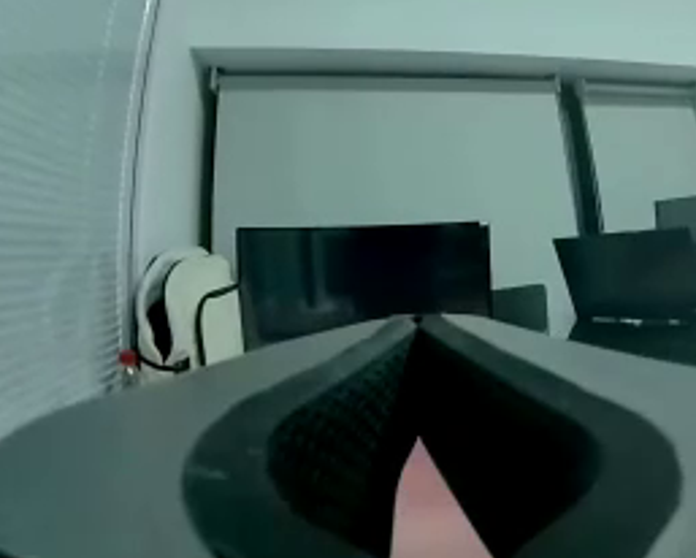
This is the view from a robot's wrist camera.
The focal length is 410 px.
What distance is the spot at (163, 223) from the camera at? 107 centimetres
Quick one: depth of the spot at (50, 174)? 62 centimetres
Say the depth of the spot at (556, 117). 133 centimetres
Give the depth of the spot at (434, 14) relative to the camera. 113 centimetres
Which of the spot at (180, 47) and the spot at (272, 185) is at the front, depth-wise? the spot at (180, 47)
